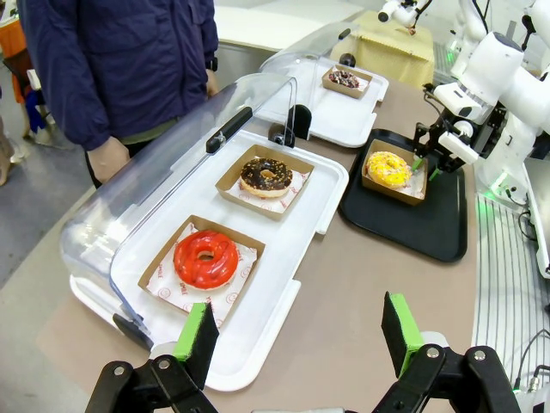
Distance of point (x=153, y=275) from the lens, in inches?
Roughly 16.6 inches.
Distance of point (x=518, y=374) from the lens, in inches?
Roughly 18.3 inches.
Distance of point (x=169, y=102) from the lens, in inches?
Roughly 25.9 inches.
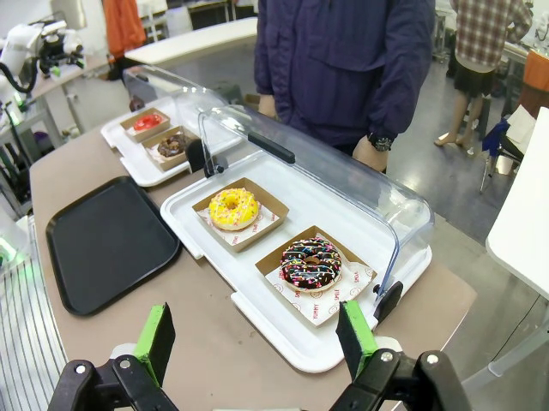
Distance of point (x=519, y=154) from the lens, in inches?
Roughly 60.2 inches.
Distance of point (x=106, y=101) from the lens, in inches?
Roughly 113.0 inches.
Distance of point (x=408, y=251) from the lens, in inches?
Roughly 14.5 inches.
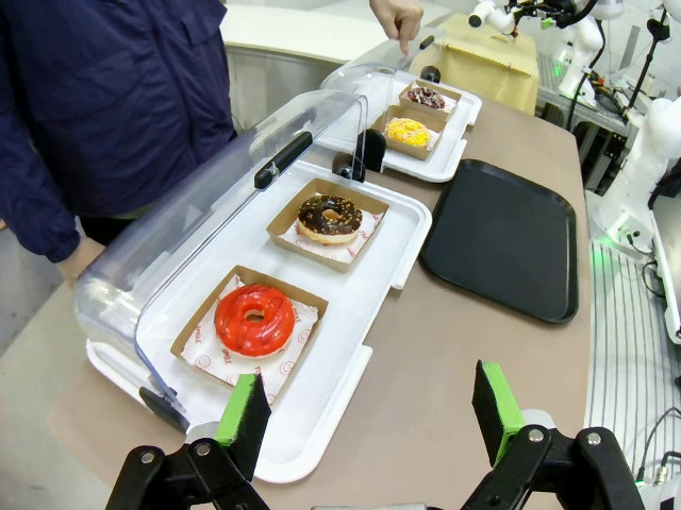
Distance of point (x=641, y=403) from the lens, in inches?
Roughly 21.6 inches.
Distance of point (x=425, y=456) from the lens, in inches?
Roughly 14.4 inches.
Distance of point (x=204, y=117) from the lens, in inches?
Roughly 24.7 inches.
